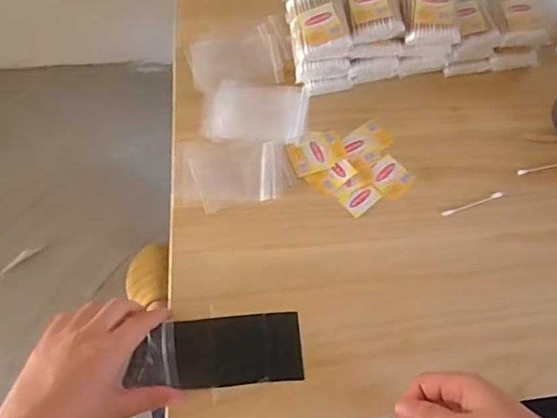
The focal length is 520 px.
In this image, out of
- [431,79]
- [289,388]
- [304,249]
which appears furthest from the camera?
[431,79]

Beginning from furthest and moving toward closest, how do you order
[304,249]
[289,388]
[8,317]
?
[8,317]
[304,249]
[289,388]

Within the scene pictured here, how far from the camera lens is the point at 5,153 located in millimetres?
1133

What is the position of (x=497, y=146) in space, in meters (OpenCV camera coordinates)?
(0.251, -0.072, 0.567)

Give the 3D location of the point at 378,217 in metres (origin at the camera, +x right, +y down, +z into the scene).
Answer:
(0.106, 0.009, 0.540)

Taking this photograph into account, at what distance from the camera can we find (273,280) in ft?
1.712

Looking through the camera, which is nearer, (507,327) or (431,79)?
(507,327)

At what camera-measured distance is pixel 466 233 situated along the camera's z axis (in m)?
0.524

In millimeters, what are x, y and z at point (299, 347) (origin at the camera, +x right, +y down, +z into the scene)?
(22, 130, 496)

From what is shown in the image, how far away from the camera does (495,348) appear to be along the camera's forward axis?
48.0cm

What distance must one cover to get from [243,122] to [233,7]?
0.270 meters

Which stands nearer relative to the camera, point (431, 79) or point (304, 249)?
point (304, 249)

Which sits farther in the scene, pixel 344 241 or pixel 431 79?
pixel 431 79

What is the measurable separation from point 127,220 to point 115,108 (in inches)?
9.67

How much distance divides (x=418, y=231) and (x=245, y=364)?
0.701ft

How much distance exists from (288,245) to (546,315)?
26.5 centimetres

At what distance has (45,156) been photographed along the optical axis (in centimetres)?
112.7

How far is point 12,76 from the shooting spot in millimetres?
1189

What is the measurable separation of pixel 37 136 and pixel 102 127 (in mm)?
123

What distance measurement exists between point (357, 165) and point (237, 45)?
210 mm

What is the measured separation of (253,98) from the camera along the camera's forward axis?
596 millimetres

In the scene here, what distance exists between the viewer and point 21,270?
1.018 meters

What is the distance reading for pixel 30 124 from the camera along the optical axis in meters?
1.145
